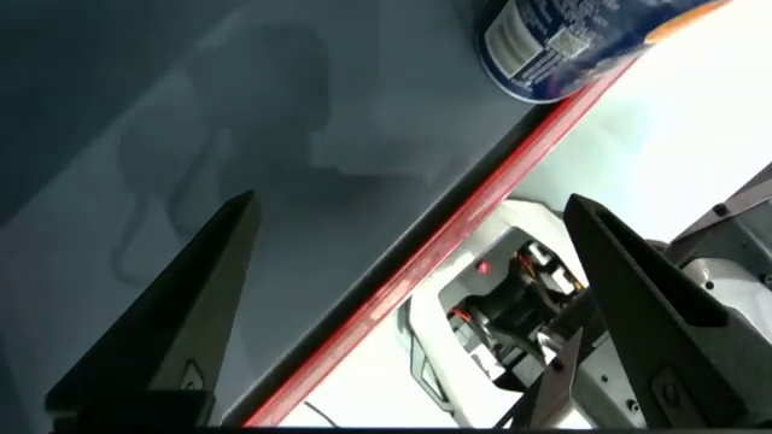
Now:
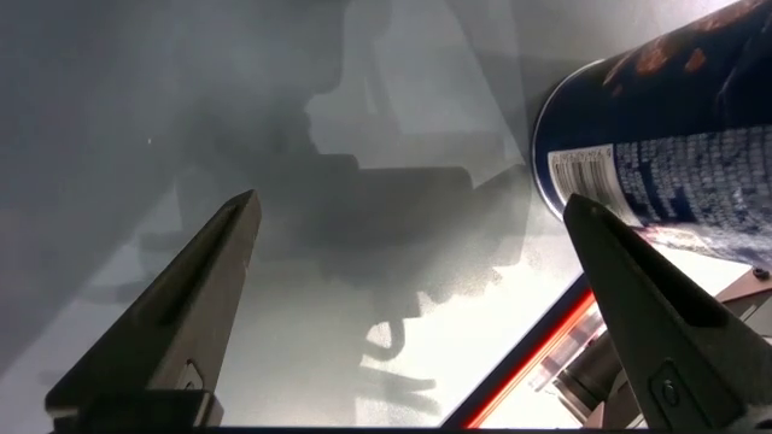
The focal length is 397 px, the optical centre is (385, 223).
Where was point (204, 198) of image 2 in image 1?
[251, 41]
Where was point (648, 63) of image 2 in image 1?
out of view
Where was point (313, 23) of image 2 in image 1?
out of view
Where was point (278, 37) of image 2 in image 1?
out of view
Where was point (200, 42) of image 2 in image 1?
out of view
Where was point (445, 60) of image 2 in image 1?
out of view
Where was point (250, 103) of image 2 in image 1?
out of view
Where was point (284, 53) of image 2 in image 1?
out of view
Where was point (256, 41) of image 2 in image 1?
out of view
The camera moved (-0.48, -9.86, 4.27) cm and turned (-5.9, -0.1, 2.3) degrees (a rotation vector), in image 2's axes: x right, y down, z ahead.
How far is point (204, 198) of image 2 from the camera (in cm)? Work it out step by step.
In image 1: (251, 41)
Lens distortion: small
Corrected for the turn = (251, 41) rotated by (5.9, 0.1, -2.3) degrees = (236, -5)
Disparity in y = -5 - 198 = -203 px
Pixels from centre = -5 - 223 = -228 px
Depth = (focal length * move down - pixels from centre * move ahead) / disparity = (397 * (-9.86) - (-228) * 4.27) / (-203) = (-3914.42 - (-973.56)) / (-203) = -2940.86 / (-203) = 14.5 cm
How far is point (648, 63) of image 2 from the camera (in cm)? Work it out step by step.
In image 1: out of view, so can't triangulate
Depth by eye ~ 9.9 cm
